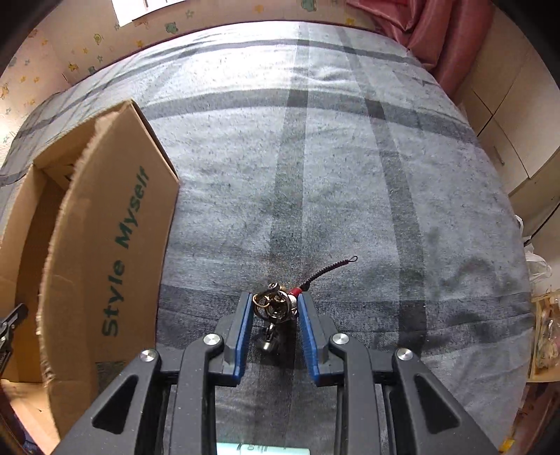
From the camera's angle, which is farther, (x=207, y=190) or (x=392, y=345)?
(x=207, y=190)

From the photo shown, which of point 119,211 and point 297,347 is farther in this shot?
point 297,347

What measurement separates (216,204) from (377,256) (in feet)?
0.510

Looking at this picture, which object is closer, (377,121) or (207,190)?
(207,190)

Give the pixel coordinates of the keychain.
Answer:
(276, 306)

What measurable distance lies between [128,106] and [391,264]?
9.76 inches

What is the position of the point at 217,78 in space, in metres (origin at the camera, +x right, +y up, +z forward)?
(-0.110, 0.304, 0.302)

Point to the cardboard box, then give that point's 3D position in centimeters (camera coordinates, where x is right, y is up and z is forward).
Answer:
[104, 245], at (-10.7, -0.2, 10.4)

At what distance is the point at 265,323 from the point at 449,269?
0.184m

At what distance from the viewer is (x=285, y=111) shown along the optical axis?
249 mm

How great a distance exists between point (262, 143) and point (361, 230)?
144 millimetres

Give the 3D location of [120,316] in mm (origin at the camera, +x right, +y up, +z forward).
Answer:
(-107, -51, 113)

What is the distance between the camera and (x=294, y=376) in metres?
0.142

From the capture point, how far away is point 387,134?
0.231 meters

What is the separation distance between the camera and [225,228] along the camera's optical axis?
19.0cm

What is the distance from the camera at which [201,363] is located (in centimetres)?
6.3

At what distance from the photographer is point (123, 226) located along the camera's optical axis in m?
0.122

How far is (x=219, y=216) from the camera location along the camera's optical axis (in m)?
0.195

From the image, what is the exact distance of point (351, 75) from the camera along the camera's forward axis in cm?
29.4

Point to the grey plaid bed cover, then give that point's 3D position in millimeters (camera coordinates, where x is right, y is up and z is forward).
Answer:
(350,157), at (81, 94, 215)
